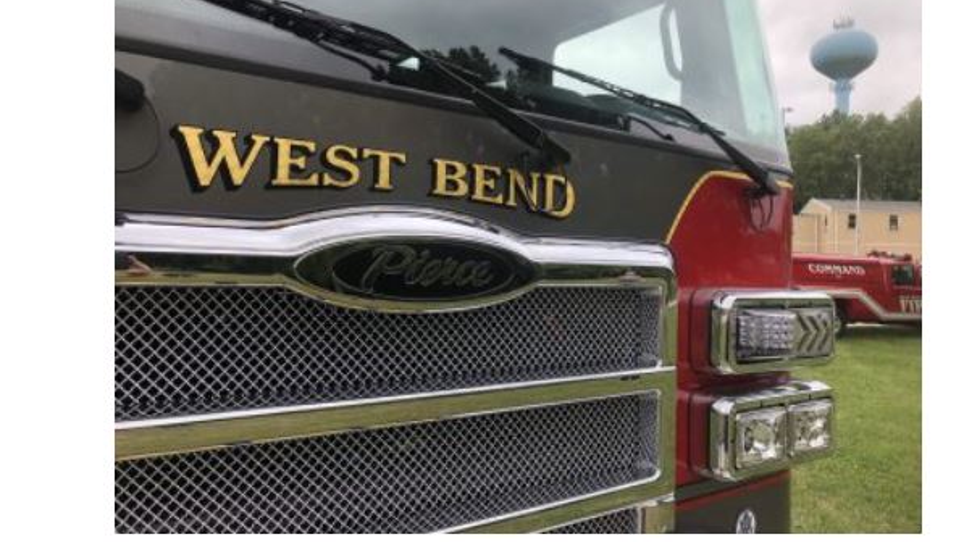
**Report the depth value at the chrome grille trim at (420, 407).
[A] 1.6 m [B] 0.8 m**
A

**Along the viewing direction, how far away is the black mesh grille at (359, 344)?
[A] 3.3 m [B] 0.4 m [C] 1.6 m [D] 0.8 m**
C

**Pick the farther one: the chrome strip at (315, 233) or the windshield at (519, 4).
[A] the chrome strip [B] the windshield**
B

